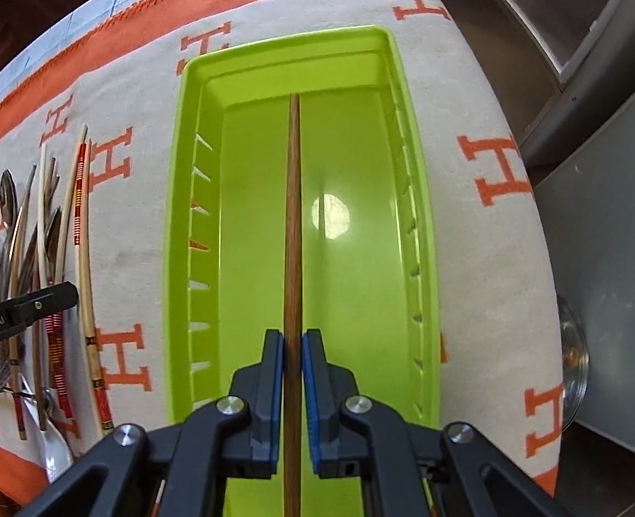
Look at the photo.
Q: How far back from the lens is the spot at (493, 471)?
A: about 5.3 centimetres
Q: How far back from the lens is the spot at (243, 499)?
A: about 16.0 centimetres
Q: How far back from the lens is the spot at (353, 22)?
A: about 20.1 centimetres
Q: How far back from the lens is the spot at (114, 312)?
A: about 19.4 centimetres
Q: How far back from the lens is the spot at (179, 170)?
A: about 15.3 centimetres
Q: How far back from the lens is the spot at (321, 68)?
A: about 17.3 centimetres
